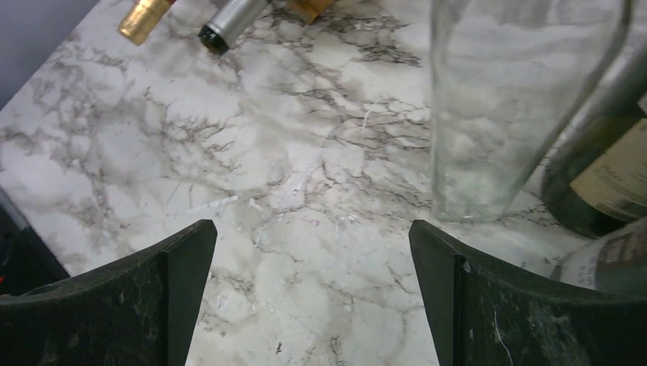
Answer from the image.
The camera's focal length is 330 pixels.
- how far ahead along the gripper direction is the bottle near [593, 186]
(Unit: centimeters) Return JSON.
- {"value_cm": 3.3}
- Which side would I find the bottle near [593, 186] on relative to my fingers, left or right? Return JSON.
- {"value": "right"}
